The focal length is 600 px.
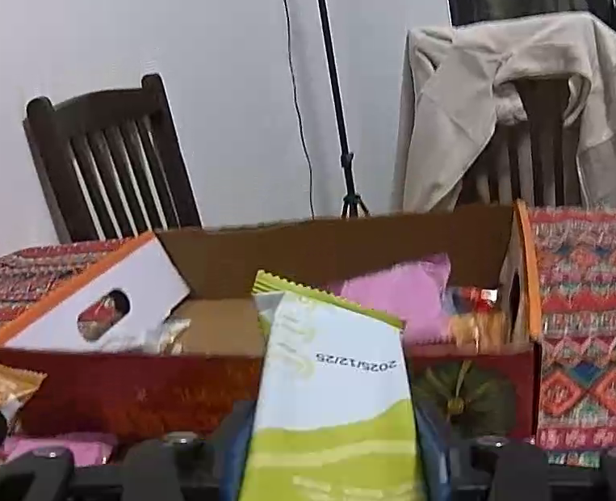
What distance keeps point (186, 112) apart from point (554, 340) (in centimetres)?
117.4

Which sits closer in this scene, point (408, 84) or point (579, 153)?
point (579, 153)

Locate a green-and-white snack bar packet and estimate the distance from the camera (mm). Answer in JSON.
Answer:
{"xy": [335, 415], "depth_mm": 117}

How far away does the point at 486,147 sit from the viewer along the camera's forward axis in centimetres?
125.2

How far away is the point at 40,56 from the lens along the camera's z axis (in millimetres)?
953

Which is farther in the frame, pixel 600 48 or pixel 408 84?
pixel 408 84

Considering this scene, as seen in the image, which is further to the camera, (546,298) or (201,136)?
(201,136)

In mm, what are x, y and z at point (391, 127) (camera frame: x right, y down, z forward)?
(263, -390, 1864)

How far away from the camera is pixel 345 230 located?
0.485 metres

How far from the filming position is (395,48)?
5.910 feet

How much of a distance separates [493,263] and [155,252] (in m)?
0.293

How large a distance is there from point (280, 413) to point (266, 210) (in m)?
1.626

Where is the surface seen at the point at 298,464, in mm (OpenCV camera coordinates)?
(-2, 38, 103)

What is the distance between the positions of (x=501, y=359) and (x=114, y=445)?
22.3 centimetres

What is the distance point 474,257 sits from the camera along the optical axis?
1.514 feet

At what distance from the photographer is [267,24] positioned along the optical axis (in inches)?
67.96

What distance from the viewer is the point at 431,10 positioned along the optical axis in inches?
69.79

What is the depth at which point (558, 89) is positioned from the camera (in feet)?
3.792
